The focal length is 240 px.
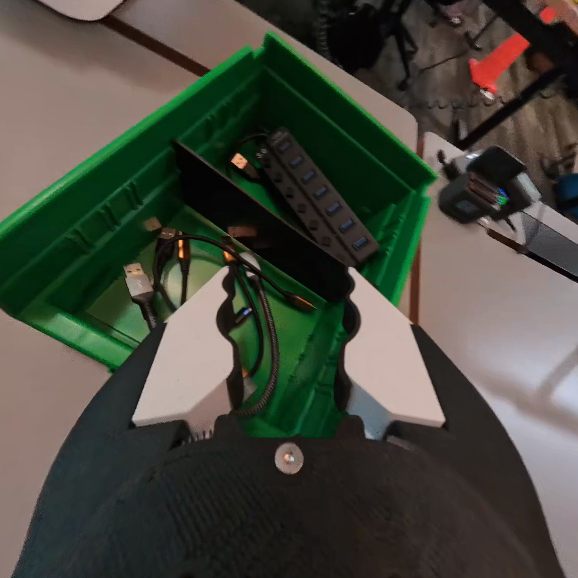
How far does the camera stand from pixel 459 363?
0.34m

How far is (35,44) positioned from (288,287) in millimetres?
350

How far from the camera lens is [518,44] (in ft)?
6.88

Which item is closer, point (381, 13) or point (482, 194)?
point (482, 194)

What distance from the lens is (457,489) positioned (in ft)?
0.15

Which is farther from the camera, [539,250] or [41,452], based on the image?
[539,250]

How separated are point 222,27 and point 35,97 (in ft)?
0.85

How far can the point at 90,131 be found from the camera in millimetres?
239

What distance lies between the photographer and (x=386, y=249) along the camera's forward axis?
0.24 metres

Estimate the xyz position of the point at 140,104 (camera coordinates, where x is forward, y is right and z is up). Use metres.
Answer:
(0.265, -0.163, 0.202)

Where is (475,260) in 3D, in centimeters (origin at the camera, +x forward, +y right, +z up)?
(41.3, 31.7, 4.8)

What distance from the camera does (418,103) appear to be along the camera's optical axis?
186.1 centimetres

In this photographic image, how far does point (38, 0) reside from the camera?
0.833 ft

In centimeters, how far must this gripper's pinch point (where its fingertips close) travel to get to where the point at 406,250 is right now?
12.0

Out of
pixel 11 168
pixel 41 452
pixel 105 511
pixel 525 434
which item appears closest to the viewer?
pixel 105 511

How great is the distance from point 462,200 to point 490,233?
0.14 m

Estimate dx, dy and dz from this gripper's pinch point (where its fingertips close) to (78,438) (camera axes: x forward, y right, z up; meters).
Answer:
(-0.097, -0.049, -0.049)

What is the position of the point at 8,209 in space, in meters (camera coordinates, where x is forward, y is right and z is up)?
(0.200, -0.231, 0.066)

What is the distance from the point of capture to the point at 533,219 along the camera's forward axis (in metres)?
0.52

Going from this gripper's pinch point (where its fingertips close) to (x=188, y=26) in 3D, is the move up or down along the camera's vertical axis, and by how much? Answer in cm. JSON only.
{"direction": "up", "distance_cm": 32.9}

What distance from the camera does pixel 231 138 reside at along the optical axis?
0.843 feet

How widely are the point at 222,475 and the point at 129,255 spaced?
0.22m

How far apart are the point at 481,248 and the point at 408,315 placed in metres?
0.23

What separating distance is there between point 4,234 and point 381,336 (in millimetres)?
173

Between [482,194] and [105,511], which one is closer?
[105,511]

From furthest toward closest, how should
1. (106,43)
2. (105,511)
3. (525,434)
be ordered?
1. (525,434)
2. (106,43)
3. (105,511)

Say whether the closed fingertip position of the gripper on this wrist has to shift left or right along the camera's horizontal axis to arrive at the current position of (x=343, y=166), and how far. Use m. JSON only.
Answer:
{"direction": "right", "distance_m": 0.063}
